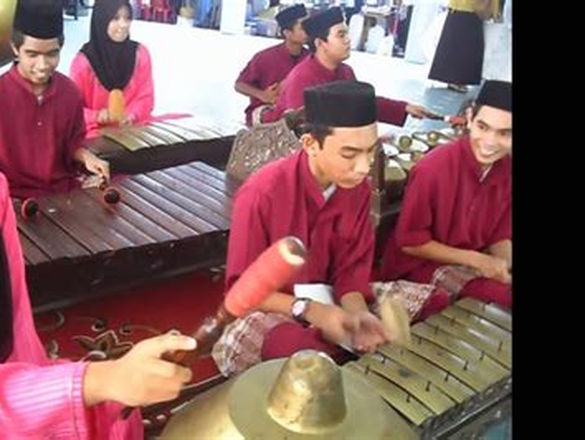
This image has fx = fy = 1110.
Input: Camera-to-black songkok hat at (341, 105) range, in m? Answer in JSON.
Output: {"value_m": 3.42}
